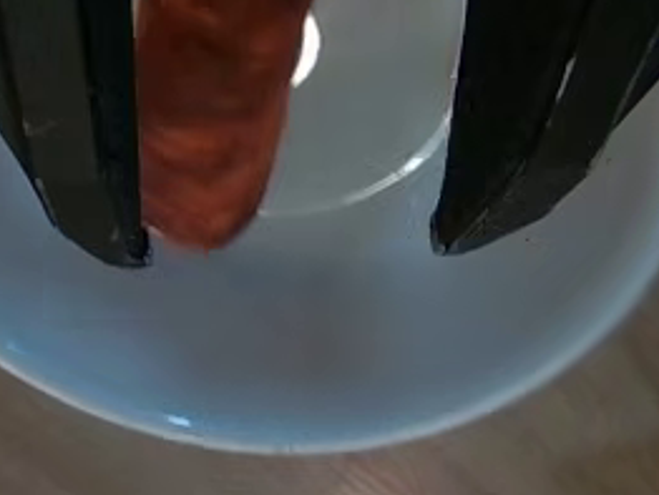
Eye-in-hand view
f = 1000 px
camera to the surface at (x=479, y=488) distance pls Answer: 30.9 cm
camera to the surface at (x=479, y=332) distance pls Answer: 21.2 cm
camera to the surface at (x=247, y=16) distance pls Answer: 14.6 cm
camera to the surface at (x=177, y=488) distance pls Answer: 32.2 cm
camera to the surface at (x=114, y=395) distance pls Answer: 21.6 cm
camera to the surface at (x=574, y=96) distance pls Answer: 8.2 cm
